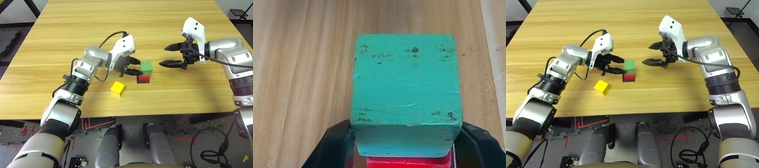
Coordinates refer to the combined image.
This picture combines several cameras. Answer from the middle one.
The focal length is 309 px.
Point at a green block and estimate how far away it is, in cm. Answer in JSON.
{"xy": [404, 94], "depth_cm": 10.7}
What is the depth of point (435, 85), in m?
0.107
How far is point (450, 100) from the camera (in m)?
0.105
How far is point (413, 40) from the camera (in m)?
0.116
